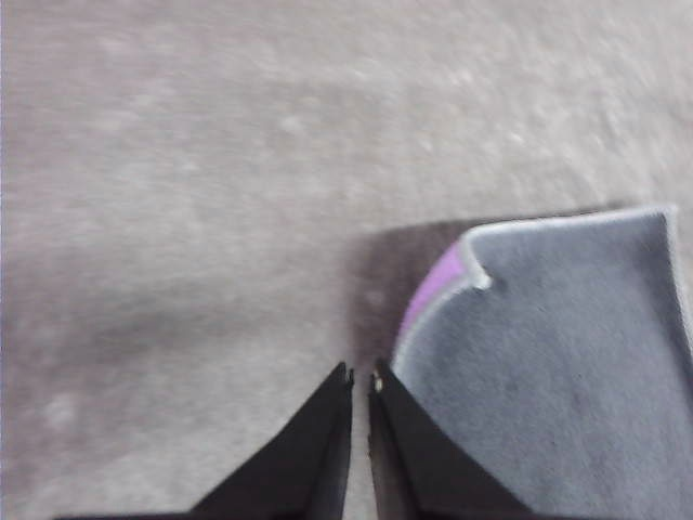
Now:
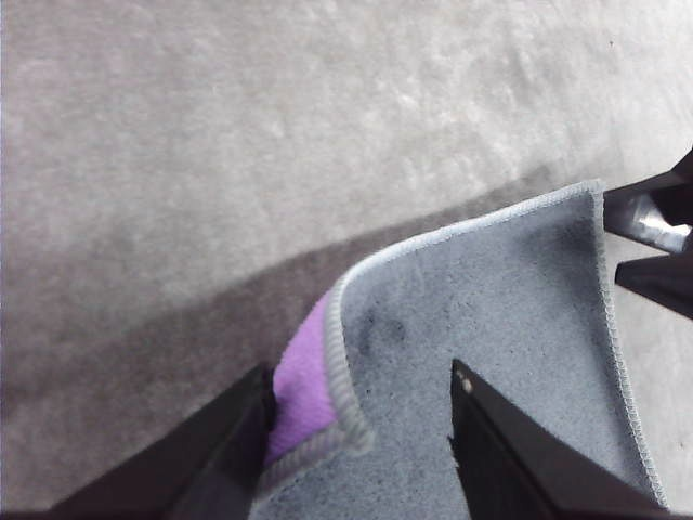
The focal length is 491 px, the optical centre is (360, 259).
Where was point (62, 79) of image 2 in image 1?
[323, 108]
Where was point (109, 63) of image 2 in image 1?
[345, 102]
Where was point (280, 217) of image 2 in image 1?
[429, 197]
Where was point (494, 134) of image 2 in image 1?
[584, 168]
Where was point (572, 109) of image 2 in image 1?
[655, 159]
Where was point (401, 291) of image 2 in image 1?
[506, 260]
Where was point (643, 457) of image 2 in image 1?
out of view
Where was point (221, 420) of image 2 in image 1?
on the gripper
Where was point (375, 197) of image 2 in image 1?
[490, 196]
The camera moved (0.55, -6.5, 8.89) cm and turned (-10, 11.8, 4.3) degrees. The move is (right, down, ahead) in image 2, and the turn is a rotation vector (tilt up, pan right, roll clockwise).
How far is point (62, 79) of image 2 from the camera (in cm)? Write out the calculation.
Match in image 1: (323, 108)
Lens distortion: small
Corrected for the turn = (323, 108) rotated by (10, -11.8, -4.3) degrees = (195, 6)
Disparity in x = 195 - 62 = 133 px
Pixels from centre = 195 - 360 = -165 px
Depth = (focal length * move right - pixels from centre * move ahead) / disparity = (491 * 0.55 - (-165) * 8.89) / 133 = (270.05 - (-1466.85)) / 133 = 1736.9 / 133 = 13.1 cm
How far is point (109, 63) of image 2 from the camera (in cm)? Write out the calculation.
Match in image 1: (345, 102)
Lens distortion: small
Corrected for the turn = (345, 102) rotated by (10, -11.8, -4.3) degrees = (220, 0)
Disparity in x = 220 - 109 = 111 px
Pixels from centre = 220 - 360 = -140 px
Depth = (focal length * move right - pixels from centre * move ahead) / disparity = (491 * 0.55 - (-140) * 8.89) / 111 = (270.05 - (-1244.6)) / 111 = 1514.65 / 111 = 13.6 cm
